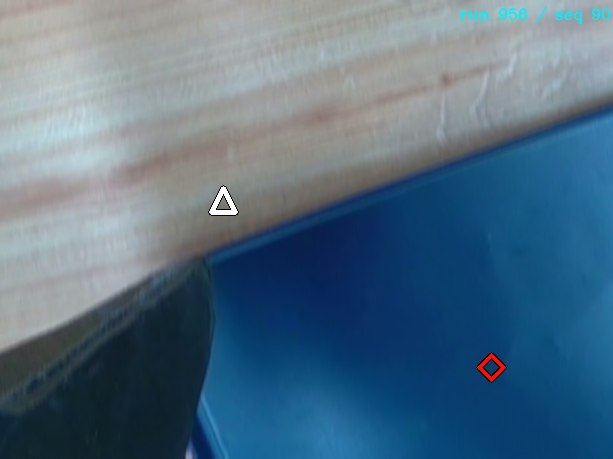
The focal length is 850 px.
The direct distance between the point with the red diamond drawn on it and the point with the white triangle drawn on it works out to 3.7 in.
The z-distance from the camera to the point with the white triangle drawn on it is 9.8 in.
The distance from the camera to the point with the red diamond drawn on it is 10.1 in.
